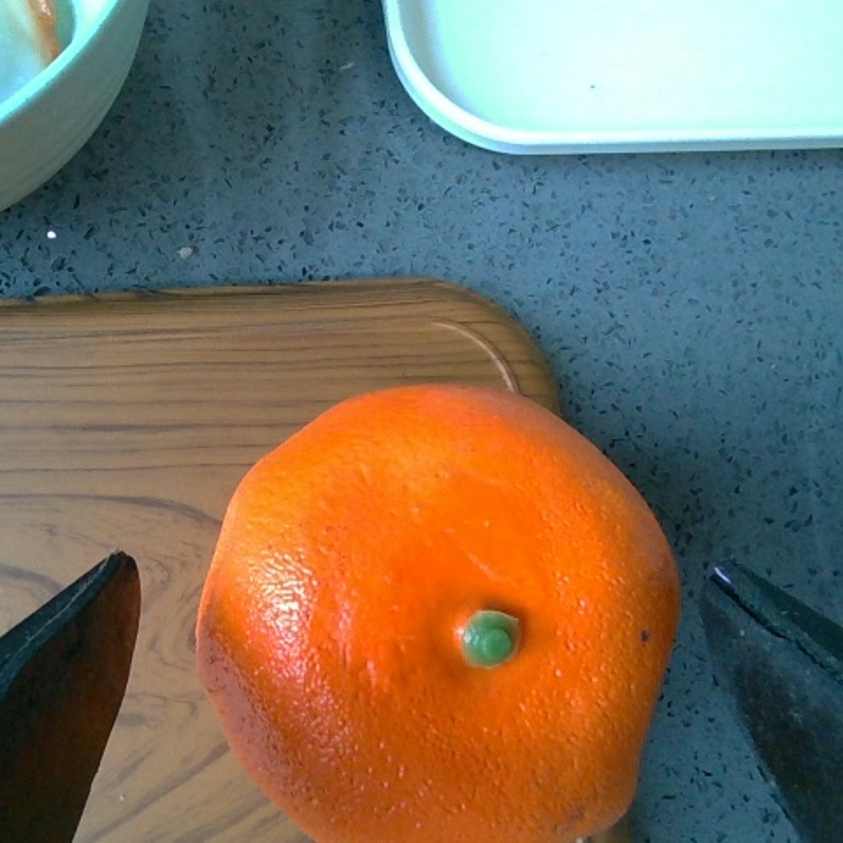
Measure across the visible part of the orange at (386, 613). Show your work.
Physical size ≈ 6.7 cm
Edge pixels: (199, 613), (677, 613)
Size in pixels = 677 - 199 = 478 px
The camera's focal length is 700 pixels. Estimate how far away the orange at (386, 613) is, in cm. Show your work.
Depth = focal length × physical size / size in pixels = 700 × 6.7 / 478 = 9.8 cm
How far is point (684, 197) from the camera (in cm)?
19.8
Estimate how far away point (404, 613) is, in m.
0.09
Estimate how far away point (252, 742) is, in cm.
9.4
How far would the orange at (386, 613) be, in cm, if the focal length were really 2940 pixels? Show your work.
Depth = focal length × physical size / size in pixels = 2940 × 6.7 / 478 = 41.2 cm
